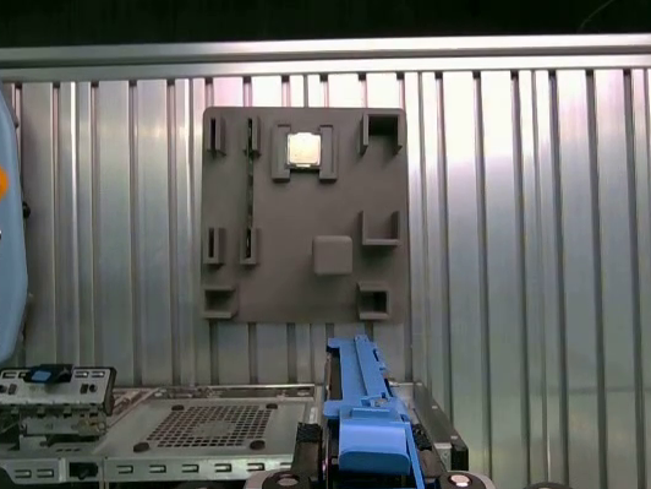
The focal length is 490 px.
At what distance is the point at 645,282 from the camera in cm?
49.4

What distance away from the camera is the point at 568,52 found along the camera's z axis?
19.60 inches

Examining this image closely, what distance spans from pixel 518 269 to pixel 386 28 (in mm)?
1047

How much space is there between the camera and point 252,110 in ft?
1.60

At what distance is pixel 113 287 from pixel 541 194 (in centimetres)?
45.3

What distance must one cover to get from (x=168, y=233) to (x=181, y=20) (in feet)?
3.49

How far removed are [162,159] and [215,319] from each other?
0.17m

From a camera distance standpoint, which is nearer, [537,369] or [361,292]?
[361,292]

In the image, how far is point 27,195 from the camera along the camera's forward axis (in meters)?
0.50

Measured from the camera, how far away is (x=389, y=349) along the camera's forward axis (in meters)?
0.49

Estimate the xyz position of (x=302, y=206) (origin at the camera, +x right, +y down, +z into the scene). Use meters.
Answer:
(-0.022, -0.038, 0.487)

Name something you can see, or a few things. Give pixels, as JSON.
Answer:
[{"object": "disk", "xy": [365, 412]}]

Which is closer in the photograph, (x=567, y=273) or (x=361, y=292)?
(x=361, y=292)

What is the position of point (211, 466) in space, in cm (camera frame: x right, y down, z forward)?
(-7.6, 14.7, 32.3)

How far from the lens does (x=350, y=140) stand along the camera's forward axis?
0.49 m

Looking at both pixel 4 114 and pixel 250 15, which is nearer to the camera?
pixel 4 114

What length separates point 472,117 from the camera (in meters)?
0.50

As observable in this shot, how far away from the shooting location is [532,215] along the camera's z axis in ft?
1.63
